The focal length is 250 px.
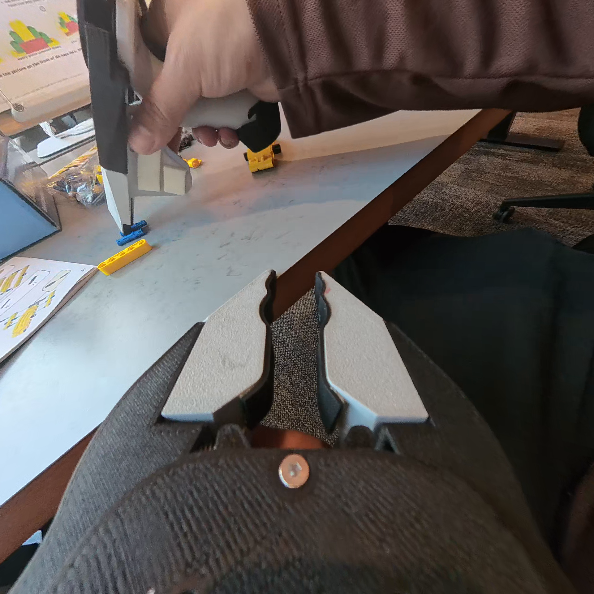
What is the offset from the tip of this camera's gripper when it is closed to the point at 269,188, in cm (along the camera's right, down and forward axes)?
(-2.4, -8.3, 7.2)

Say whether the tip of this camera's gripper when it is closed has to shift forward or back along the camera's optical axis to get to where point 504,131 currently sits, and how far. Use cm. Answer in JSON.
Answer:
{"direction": "forward", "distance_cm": 111.9}

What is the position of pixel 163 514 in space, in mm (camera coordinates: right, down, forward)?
(-24, 38, 44)

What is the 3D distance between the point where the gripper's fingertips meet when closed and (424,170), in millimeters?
152

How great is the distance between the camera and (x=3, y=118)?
0.388m

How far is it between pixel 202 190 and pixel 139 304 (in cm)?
14.1

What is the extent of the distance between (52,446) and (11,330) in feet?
0.367

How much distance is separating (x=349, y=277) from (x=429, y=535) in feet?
0.750

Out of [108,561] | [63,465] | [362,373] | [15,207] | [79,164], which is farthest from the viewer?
[79,164]

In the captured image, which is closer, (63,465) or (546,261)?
(63,465)

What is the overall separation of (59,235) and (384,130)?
347 millimetres

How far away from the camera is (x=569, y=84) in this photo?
0.126 meters

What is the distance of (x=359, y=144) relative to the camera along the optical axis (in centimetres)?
23.7

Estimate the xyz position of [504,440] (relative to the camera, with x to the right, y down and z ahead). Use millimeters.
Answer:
(129, 89, 155)

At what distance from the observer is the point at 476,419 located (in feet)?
0.206

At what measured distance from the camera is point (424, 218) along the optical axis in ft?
3.631

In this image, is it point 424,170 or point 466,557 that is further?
point 424,170

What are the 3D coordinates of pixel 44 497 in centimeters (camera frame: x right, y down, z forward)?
(-11.7, 9.3, 11.6)

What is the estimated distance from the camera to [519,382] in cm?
16.6

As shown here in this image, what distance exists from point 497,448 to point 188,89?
0.721 feet

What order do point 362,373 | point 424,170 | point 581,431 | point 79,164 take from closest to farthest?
1. point 362,373
2. point 581,431
3. point 424,170
4. point 79,164

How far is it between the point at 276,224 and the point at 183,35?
0.113m

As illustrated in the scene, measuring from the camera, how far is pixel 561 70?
0.396ft

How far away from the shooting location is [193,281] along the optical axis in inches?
6.66

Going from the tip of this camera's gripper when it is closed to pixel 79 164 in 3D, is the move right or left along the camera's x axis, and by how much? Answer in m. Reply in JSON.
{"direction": "left", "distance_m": 0.351}

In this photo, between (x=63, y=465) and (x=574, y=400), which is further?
(x=574, y=400)

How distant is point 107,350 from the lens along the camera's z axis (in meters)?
0.148
